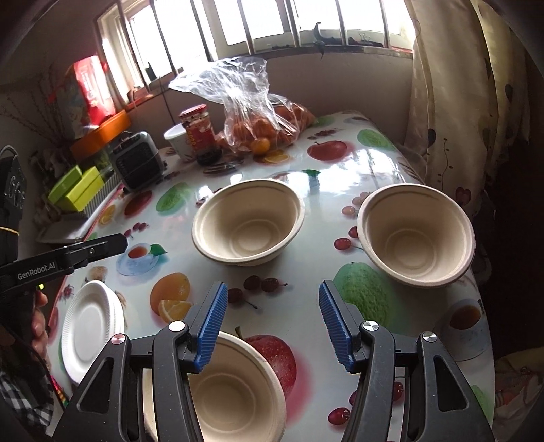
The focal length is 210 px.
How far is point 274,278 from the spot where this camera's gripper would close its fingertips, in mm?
101

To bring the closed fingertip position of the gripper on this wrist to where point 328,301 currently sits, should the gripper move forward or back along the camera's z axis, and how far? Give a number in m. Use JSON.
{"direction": "back", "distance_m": 0.031}

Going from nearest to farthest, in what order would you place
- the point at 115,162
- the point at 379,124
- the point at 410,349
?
the point at 410,349 < the point at 115,162 < the point at 379,124

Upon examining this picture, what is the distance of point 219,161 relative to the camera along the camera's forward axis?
1.477 feet

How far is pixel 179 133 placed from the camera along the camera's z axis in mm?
425

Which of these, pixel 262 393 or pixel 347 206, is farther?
pixel 347 206

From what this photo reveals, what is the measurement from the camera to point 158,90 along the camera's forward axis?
21.71 inches

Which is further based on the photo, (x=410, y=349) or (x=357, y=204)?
(x=357, y=204)

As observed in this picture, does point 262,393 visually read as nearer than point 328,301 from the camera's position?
No

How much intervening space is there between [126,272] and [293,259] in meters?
0.269

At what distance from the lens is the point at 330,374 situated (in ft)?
0.489

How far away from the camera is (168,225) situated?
33.0cm

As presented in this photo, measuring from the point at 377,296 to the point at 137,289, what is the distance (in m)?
0.310

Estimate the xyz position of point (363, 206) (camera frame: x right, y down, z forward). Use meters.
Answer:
(0.096, -0.026, 0.203)

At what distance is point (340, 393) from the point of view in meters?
0.134

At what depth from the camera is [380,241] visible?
211 mm

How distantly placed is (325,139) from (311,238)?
281 millimetres

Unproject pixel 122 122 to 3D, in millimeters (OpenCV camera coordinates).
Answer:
(-568, -416, 569)

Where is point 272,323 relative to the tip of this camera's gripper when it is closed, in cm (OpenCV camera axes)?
(0.0, 5.5, 6.6)

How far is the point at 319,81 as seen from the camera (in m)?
0.488

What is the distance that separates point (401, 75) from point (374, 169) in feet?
1.452

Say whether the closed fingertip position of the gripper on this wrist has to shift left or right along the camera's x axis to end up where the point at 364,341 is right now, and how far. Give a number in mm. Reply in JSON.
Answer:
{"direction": "right", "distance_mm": 36}

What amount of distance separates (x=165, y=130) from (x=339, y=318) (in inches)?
33.35

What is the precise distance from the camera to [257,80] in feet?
1.328

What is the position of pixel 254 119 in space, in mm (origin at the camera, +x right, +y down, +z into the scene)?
(-36, -237, 398)

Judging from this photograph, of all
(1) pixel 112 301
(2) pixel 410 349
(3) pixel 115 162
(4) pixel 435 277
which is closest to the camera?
(2) pixel 410 349

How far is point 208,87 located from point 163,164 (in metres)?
0.232
